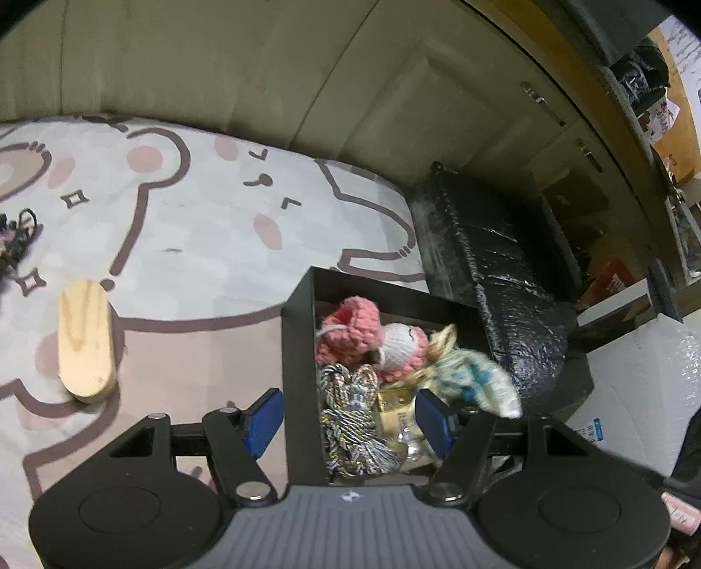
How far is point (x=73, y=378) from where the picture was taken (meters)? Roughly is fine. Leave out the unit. 0.17
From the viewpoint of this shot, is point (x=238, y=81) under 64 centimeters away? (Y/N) Y
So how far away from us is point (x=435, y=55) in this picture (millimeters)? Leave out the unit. 286
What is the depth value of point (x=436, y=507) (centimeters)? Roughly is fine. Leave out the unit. 5
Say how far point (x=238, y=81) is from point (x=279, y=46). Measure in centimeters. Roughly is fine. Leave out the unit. 7
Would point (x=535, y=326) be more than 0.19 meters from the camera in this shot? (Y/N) Y
